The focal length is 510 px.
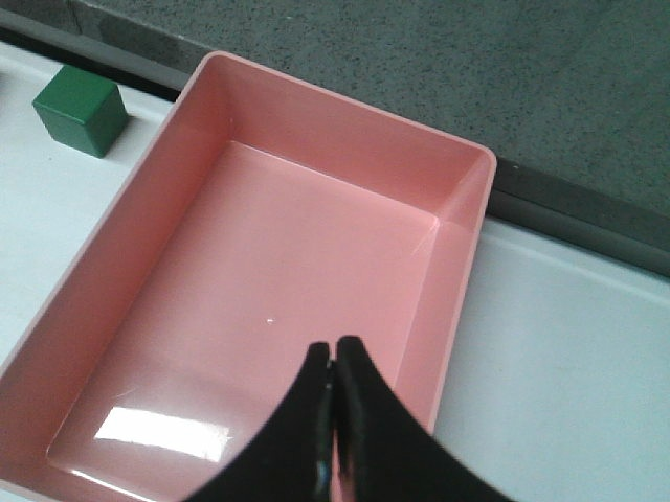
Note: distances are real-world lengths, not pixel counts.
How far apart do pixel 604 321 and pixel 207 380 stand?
0.350 meters

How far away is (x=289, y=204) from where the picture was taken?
1.531ft

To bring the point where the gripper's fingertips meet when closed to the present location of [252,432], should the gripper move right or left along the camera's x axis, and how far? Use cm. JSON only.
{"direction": "left", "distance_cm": 6.0}

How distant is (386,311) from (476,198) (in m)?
0.120

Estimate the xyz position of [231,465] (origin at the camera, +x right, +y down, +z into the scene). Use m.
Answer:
(-0.013, 0.030, 0.069)

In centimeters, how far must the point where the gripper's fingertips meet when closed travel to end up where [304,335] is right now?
30.4

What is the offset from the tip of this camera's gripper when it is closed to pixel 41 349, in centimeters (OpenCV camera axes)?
(-17.3, 3.3, 18.8)

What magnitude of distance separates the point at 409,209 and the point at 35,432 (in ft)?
1.109

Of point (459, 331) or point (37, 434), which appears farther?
point (459, 331)

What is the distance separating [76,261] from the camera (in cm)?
31.3

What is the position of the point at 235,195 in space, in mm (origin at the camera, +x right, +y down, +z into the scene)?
(-87, -39, 463)

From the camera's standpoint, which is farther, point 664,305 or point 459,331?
point 664,305

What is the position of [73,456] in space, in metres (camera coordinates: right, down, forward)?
(-0.173, 0.146, 0.350)

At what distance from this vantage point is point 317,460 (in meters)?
0.069

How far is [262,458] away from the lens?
7.0cm

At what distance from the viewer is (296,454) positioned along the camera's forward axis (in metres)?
0.071

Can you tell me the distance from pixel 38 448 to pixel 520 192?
40.5 cm

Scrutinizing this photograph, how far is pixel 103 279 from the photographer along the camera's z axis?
1.141 ft

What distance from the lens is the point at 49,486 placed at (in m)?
0.291

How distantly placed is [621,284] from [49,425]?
48.7 cm

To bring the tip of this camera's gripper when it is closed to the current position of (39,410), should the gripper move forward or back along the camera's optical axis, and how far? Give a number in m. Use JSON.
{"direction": "forward", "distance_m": 0.205}

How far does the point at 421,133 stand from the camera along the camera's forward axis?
40.3cm

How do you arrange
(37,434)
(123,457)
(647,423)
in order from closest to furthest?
1. (37,434)
2. (123,457)
3. (647,423)

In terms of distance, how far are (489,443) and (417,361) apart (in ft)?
0.321

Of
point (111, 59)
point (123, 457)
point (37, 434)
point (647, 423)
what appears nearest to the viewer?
point (37, 434)

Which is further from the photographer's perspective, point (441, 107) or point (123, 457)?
point (441, 107)

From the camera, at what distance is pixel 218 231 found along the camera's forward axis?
1.459ft
